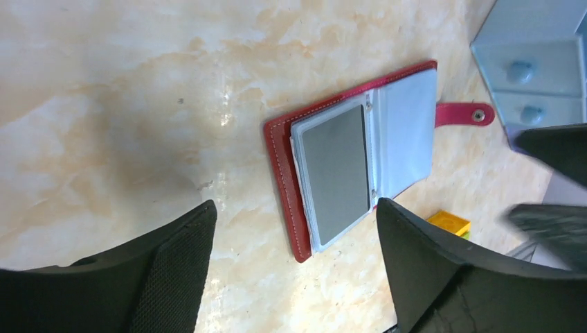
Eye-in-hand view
<question>Which side would I find the red cover at 453,112 on relative to my fingers, left or right?</question>
<answer>right</answer>
<question>I want to know how far the red cover at 453,112 is from the camera. No need to be exact.</question>
<answer>26 centimeters</answer>
